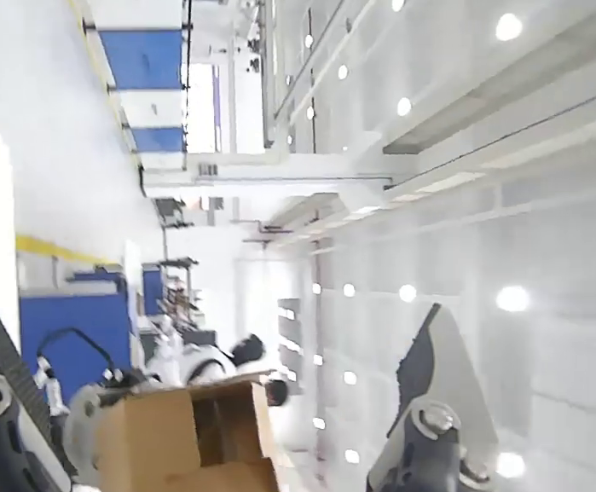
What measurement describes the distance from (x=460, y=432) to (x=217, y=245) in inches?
304.45

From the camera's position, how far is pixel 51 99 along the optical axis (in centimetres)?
283.9

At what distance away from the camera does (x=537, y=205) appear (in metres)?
5.18

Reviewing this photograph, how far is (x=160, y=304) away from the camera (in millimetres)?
3005

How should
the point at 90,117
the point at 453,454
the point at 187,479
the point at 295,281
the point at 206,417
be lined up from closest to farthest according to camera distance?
1. the point at 453,454
2. the point at 187,479
3. the point at 206,417
4. the point at 90,117
5. the point at 295,281

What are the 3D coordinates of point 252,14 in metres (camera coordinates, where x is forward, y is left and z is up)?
(6.982, 0.745, 3.791)

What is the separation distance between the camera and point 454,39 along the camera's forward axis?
5.00m

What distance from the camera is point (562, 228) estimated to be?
4900mm

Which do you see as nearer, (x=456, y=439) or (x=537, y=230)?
(x=456, y=439)

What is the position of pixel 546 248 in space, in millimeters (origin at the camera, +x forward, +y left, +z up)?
(5046, -2722, -42)

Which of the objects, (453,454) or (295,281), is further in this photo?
(295,281)

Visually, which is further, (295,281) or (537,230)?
(295,281)

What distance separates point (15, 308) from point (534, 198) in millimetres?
5603

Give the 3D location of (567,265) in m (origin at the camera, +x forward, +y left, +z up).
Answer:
(4.827, -2.822, -0.219)

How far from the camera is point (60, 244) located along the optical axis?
288.4 centimetres

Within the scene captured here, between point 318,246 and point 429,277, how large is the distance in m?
2.54

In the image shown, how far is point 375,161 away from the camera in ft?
22.95

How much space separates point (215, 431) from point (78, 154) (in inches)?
151.83

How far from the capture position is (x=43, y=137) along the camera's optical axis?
2634 mm

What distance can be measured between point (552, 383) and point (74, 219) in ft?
17.35

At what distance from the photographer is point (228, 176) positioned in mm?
6568

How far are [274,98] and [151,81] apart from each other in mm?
3078

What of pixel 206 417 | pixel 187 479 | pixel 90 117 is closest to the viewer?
pixel 187 479
